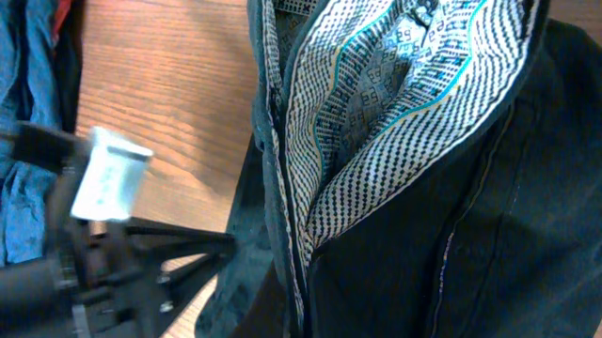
So is the surface at (89,46) further from the camera than 300 mm, would you say? Write 1 for yes and 0 for no.
Answer:
1
What is the direct line distance between the surface at (468,312) and the surface at (89,46), in millimetres? No need to be exact.
Answer:
477
Between the surface at (250,109) and the surface at (129,35), which is at greater depth?
Answer:
surface at (129,35)
Say the depth of the surface at (62,14). [millimetres] No need to be exact.
Answer:
378
Is the surface at (468,312) nearer than 100 mm to the camera or not? Write 1 for yes and 0 for no.
Answer:
1
Answer this for the image: the surface at (434,214) closer to the camera than the surface at (177,144)? Write 1 for yes and 0 for no.
Answer:
1
